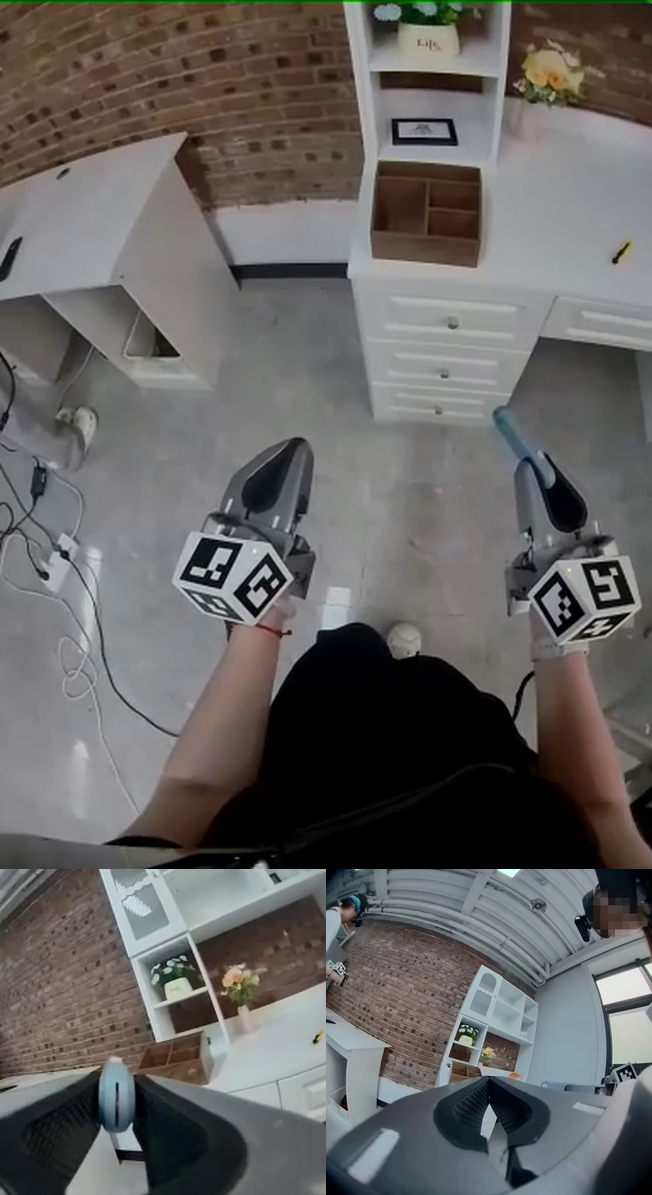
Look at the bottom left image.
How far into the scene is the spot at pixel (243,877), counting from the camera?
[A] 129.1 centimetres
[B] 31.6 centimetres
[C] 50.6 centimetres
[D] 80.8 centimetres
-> D
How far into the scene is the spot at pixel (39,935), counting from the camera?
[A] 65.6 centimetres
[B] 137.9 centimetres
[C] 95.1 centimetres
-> B
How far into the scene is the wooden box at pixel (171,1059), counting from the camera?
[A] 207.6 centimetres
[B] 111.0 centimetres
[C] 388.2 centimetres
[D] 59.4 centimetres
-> D
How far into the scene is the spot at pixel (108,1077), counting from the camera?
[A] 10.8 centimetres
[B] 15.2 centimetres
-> A
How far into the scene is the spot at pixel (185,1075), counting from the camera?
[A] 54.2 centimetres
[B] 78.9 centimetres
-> A
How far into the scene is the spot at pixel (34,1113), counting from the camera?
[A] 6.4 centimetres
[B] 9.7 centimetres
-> A
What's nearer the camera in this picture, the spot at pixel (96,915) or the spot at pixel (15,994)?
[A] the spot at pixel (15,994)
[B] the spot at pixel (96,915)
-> B
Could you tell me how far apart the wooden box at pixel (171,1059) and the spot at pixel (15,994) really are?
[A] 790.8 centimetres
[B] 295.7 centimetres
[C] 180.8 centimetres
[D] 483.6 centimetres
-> C
